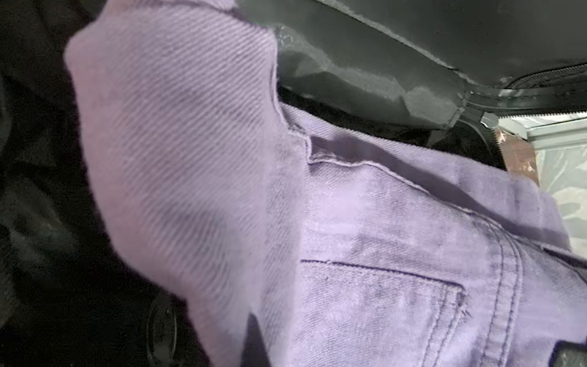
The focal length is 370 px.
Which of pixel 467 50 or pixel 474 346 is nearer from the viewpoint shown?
pixel 474 346

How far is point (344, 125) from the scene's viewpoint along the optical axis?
0.272m

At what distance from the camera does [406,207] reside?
0.722 feet

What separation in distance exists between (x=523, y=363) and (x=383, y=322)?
0.082 m

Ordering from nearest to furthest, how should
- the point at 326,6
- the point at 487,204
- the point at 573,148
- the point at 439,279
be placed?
the point at 326,6, the point at 439,279, the point at 487,204, the point at 573,148

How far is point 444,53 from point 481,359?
17.0 cm

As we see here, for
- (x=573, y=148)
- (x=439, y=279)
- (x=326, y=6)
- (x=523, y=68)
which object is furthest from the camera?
(x=573, y=148)

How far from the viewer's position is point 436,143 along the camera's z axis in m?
0.322

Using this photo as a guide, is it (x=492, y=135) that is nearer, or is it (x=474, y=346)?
(x=474, y=346)

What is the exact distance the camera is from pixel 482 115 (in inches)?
12.67

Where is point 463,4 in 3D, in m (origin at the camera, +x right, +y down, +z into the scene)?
(0.090, -0.091, 0.209)

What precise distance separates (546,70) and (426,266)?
165 mm

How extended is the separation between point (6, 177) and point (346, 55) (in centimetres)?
18.3

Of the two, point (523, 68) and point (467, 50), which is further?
point (523, 68)

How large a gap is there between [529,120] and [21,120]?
76.3 cm

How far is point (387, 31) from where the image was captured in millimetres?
238

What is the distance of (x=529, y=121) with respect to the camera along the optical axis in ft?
2.327

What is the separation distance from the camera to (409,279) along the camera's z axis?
0.709 feet

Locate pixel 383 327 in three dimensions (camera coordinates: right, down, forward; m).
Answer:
(0.041, 0.064, 0.207)

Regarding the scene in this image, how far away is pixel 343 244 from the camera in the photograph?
0.663 ft

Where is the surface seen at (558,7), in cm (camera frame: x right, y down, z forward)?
(13.5, -8.7, 21.0)

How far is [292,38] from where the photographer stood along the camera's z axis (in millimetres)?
192

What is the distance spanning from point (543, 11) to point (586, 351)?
167 millimetres
